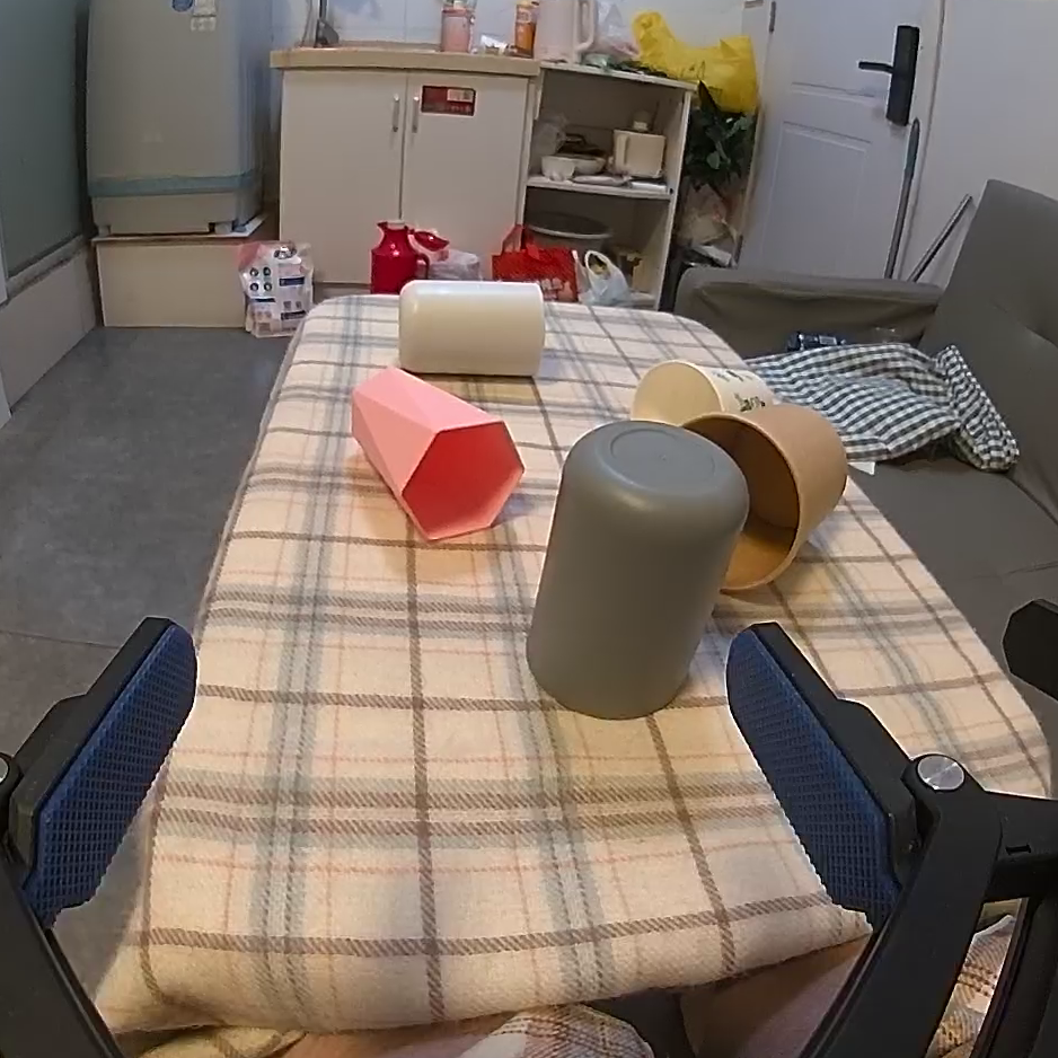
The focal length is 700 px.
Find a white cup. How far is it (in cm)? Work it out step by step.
Location: (470, 327)
Opposite edges: (398, 327), (544, 330)
Apparent size = sqrt((544 - 398)**2 + (330 - 327)**2) = 146 px
True size ~ 10.4 cm
Distance from the camera = focal length * true size / apparent size = 700 * 10.4 / 146 = 49.9 cm
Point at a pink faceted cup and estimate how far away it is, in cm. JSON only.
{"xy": [435, 453], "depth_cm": 32.3}
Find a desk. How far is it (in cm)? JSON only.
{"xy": [396, 846], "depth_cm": 19.9}
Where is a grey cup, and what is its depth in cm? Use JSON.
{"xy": [637, 569], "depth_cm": 22.1}
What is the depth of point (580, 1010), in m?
0.156
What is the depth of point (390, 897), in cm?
18.2
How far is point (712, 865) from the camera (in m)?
0.192
